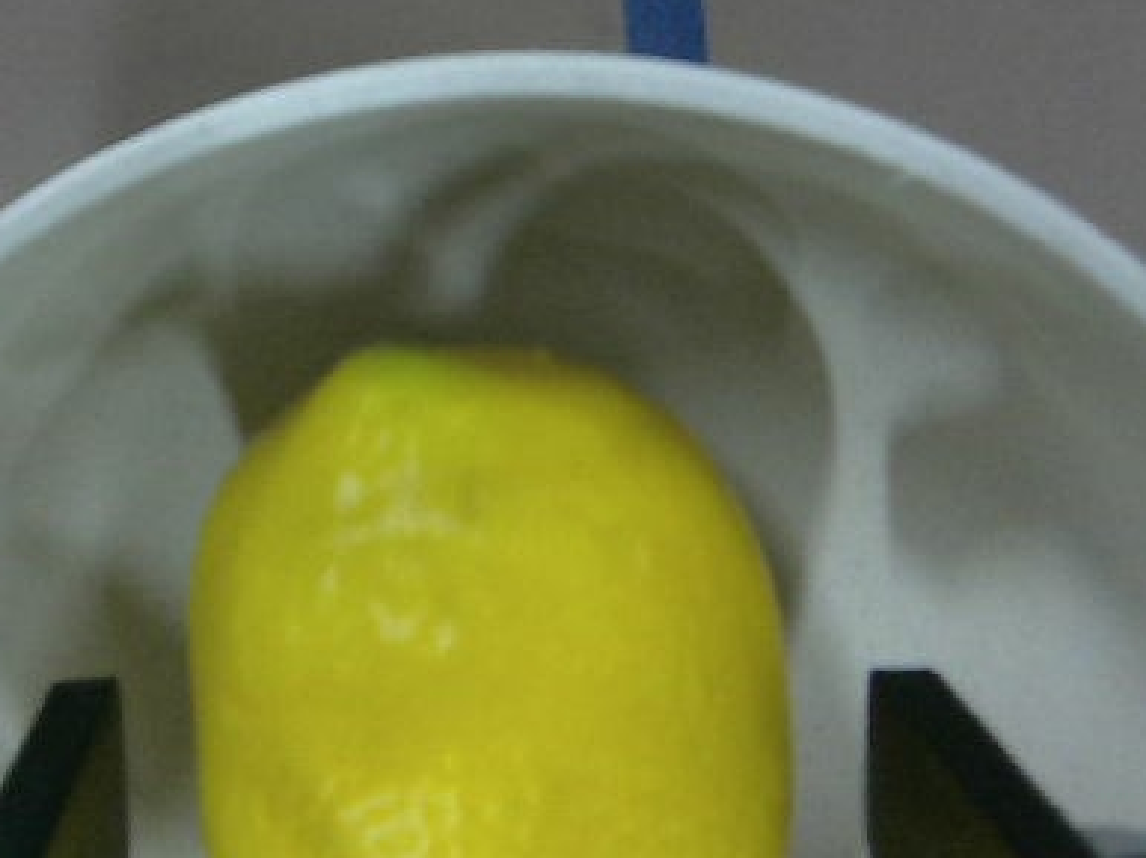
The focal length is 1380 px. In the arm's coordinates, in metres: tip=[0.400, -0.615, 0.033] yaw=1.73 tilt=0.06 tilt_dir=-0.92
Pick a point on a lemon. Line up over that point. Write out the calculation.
Lemon: pixel (488, 621)
Going straight down, the gripper lands at: (488, 723)
Gap right in the picture ≈ 0.000 m
Gap up in the picture ≈ 0.021 m
Picture right, in the arm's axes = (cos(yaw), sin(yaw)) = (cos(1.73), sin(1.73)) = (-0.159, 0.987)
Picture up, in the arm's axes = (-sin(yaw), cos(yaw)) = (-0.987, -0.159)
Move = gap right × picture right + gap up × picture up = 0.000 × (-0.159, 0.987) + 0.021 × (-0.987, -0.159) = (-0.021, -0.003) m
New position = tip + move = (0.400, -0.615) + (-0.021, -0.003) = (0.379, -0.618) m
Distance to move = √((-0.021)² + (-0.003)²) = 0.021 m
Lined up before the move (within 0.02 m)? 0.021 ≥ 0.02, so no
